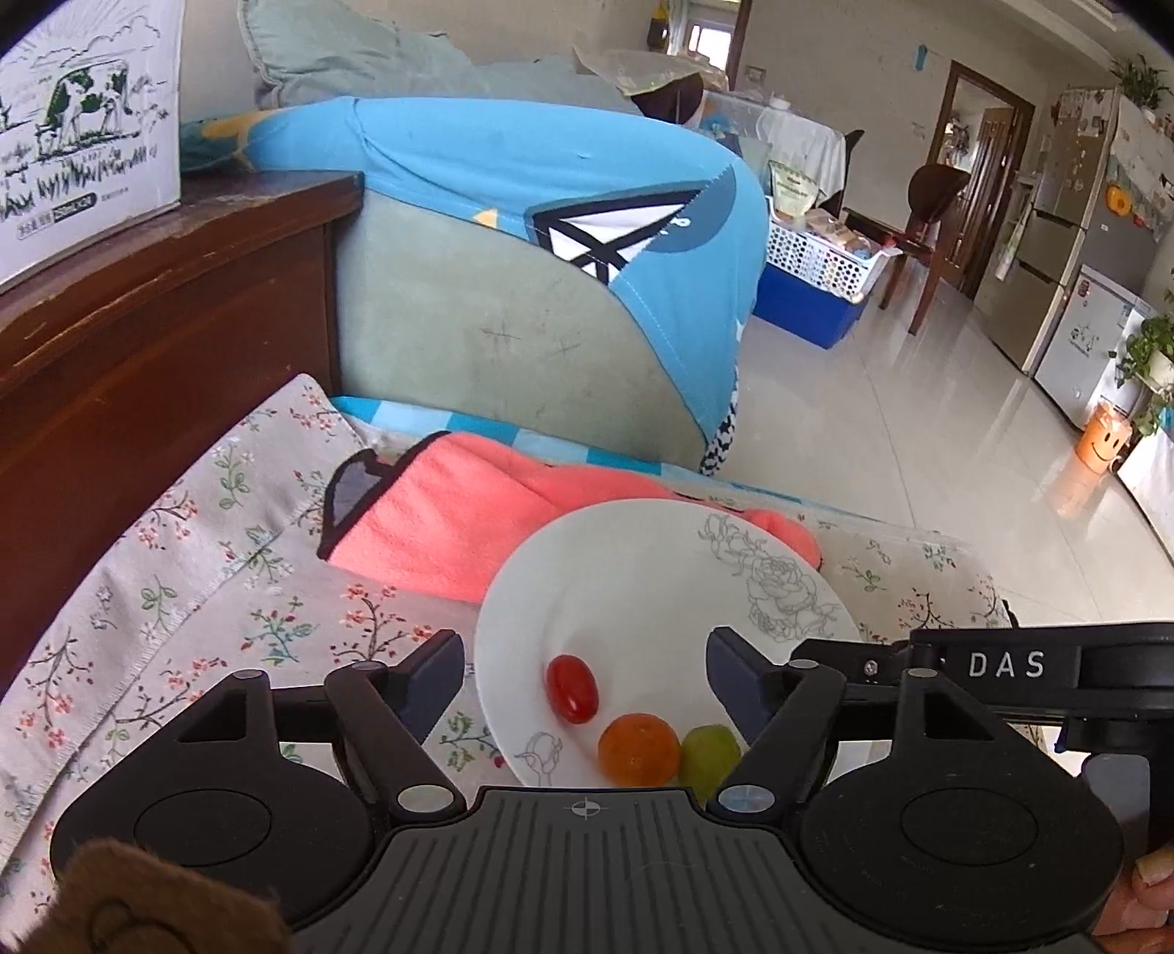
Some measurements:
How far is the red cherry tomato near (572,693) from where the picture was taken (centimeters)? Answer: 22.0 cm.
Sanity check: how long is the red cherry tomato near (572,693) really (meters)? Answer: 0.030 m.
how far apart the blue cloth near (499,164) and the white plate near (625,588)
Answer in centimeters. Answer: 27.5 cm.
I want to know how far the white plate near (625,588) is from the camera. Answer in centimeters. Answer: 28.3 cm.
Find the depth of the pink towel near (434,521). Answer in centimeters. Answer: 27.9 cm.
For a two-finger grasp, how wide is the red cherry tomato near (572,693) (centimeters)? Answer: 2.1 cm.
